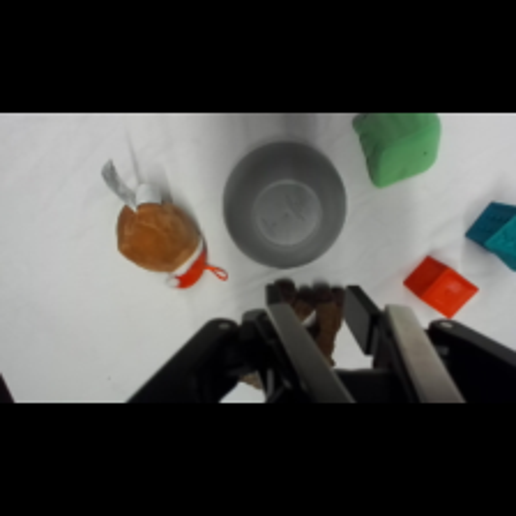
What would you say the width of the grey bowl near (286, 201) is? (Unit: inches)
Best guess: 6.1in.

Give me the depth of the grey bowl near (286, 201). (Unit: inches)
Depth: 13.3in.

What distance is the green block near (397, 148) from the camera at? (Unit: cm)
Looks like 34.0cm.

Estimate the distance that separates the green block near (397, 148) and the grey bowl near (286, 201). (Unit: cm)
About 15.0cm.

